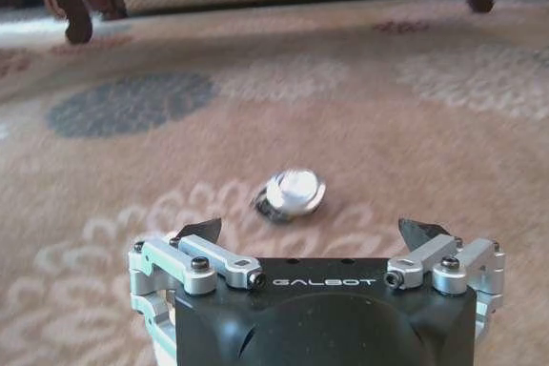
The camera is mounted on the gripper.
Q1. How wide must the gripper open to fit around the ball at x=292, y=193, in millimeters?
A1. 76 mm

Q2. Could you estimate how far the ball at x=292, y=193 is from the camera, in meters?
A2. 0.424 m

